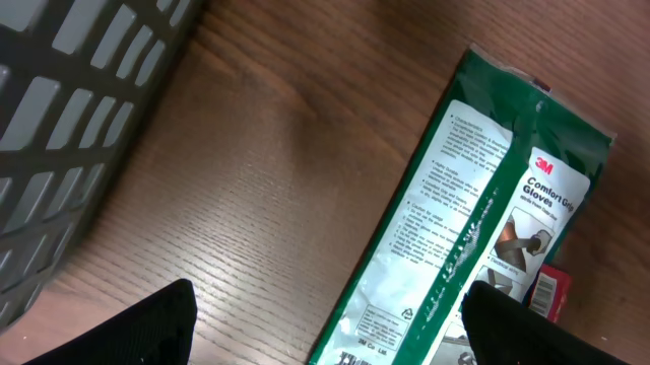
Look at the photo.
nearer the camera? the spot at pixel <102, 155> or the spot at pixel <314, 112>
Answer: Should be the spot at pixel <102, 155>.
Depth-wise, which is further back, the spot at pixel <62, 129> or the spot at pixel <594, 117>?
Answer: The spot at pixel <594, 117> is farther.
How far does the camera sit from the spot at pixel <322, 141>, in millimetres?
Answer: It's 236 millimeters away.
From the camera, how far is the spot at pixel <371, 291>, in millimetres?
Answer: The depth is 240 millimeters.
